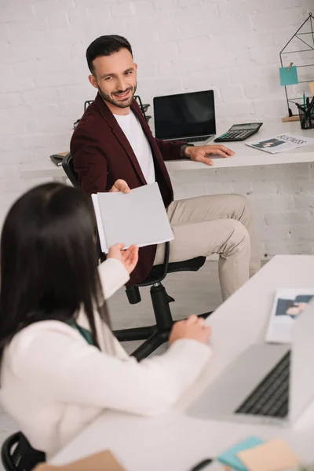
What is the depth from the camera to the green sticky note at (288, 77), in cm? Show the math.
Edge pixels: (288, 66), (288, 85)
Physical span across the view: about 8.8 cm
Span in the image = 85 - 66 = 19 px
Focal length: about 940 px
Depth = focal length * physical span / span in the image = 940 * 8.8 / 19 = 435.4 cm
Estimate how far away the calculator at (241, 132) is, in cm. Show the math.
Edge pixels: (213, 140), (262, 123)
Physical span across the view: about 23.3 cm
Span in the image = sqrt((262 - 213)^2 + (140 - 123)^2) = 52 px
Depth = focal length * physical span / span in the image = 940 * 23.3 / 52 = 421.2 cm
